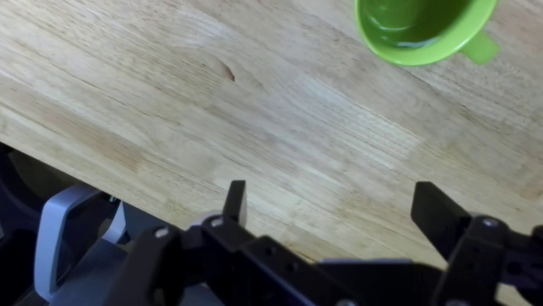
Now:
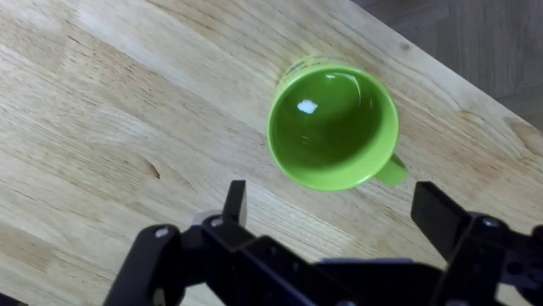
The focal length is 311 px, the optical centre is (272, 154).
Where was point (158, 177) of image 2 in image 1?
[233, 80]
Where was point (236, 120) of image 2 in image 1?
[310, 15]
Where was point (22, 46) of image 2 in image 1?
out of view
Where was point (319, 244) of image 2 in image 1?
[386, 146]
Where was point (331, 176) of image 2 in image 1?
[415, 53]
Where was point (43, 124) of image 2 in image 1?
[130, 29]
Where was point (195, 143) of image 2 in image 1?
[268, 43]
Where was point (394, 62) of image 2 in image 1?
out of view
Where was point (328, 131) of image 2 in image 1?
[407, 20]
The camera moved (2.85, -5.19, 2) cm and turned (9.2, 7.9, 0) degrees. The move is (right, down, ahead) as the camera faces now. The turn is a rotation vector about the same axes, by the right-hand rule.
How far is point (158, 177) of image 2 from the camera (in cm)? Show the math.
Match in image 1: (233, 80)
Lens distortion: small
Corrected for the turn = (233, 80) rotated by (-9.2, -7.9, 0) degrees = (190, 130)
Shift in y = 130 - 177 = -47 px
Pixels from centre = 130 - 154 = -24 px
Depth = (focal length · move down - pixels from centre · move ahead) / shift = (311 · (-5.19) - (-24) · 2) / (-47) = (-1614.09 - (-48)) / (-47) = -1566.09 / (-47) = 33.3 cm
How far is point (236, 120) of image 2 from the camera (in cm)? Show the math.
Match in image 1: (310, 15)
Lens distortion: small
Corrected for the turn = (310, 15) rotated by (-9.2, -7.9, 0) degrees = (266, 72)
Shift in y = 72 - 120 = -48 px
Pixels from centre = 72 - 154 = -82 px
Depth = (focal length · move down - pixels from centre · move ahead) / shift = (311 · (-5.19) - (-82) · 2) / (-48) = (-1614.09 - (-164)) / (-48) = -1450.09 / (-48) = 30.2 cm
